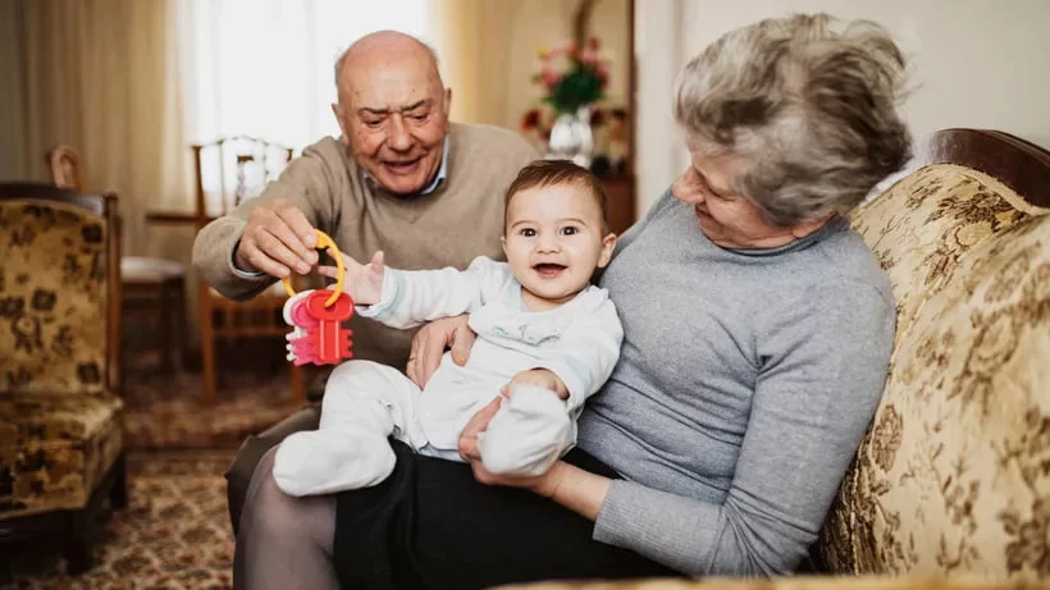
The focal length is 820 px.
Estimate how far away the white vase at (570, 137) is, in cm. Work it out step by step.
Edges: (584, 106), (584, 167)
True size ≈ 31.4 cm
Size in pixels = 167 - 106 = 61 px
Depth = focal length × true size / size in pixels = 820 × 31.4 / 61 = 422.1 cm
